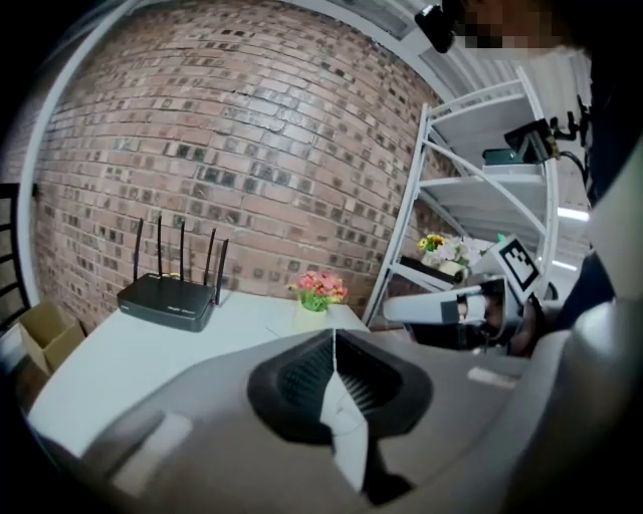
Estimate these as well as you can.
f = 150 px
**Question:** whats closer to the camera the point at 369,239 or the point at 235,338
**Answer:** The point at 235,338.

**Question:** What depth does the camera see the point at 437,177 at?
**Answer:** Approx. 74.0 cm.

**Question:** Is the point at 440,279 set back farther from the camera than the point at 390,198?
**Answer:** Nope.

**Question:** Is the point at 191,287 at less than 56 cm from the camera?
**Answer:** Yep.

**Question:** How far is the point at 191,287 located from the point at 235,338?
**Answer:** Approx. 21.1 cm.

